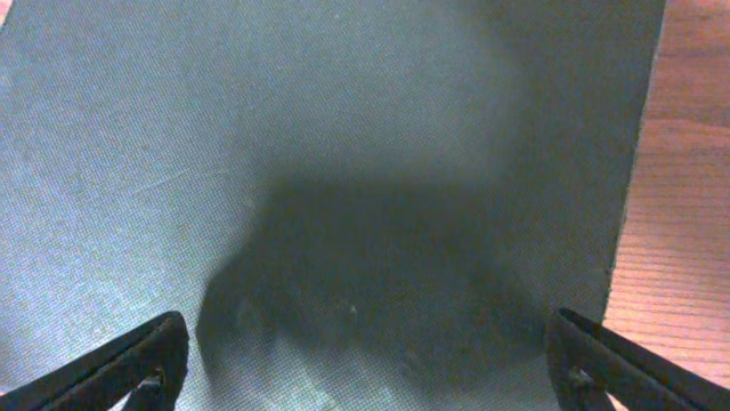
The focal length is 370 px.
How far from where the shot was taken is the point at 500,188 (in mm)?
107

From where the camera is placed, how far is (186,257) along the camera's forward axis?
0.369ft

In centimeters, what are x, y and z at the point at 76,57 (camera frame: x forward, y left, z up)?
(12.4, 9.6, 4.9)

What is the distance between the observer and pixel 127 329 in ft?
0.359

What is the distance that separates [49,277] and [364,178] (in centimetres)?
10.3

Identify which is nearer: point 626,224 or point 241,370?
point 241,370

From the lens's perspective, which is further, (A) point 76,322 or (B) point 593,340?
(A) point 76,322

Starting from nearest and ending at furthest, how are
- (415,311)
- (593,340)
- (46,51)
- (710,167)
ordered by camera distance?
(593,340) < (415,311) < (46,51) < (710,167)

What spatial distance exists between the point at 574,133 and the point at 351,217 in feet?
0.229

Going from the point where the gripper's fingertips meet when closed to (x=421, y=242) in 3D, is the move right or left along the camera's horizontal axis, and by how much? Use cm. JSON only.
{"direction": "right", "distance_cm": 1.7}

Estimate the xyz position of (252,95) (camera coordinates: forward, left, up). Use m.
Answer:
(0.117, 0.034, 0.034)

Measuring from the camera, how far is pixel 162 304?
4.35 inches

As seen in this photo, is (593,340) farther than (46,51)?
No

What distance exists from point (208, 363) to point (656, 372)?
0.106 metres

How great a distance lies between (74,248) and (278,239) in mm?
66

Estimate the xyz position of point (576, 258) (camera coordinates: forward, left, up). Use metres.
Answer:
(0.105, -0.061, -0.016)

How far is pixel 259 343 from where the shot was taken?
106 millimetres

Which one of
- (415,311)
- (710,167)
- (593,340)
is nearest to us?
(593,340)

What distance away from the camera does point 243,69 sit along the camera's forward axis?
0.386 feet

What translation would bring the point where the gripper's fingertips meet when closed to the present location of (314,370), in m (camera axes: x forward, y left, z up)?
(0.009, 0.013, -0.012)

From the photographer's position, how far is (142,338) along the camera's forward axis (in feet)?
0.263

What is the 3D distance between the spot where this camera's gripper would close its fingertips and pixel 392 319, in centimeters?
1.3

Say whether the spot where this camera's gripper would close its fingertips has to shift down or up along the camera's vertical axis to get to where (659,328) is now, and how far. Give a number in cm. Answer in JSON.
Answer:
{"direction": "down", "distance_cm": 2.4}

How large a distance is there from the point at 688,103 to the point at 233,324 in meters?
0.222

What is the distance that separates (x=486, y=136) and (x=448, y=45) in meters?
0.030

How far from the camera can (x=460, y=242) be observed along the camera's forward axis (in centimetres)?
10.6

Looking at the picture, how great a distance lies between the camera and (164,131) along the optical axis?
0.119 meters
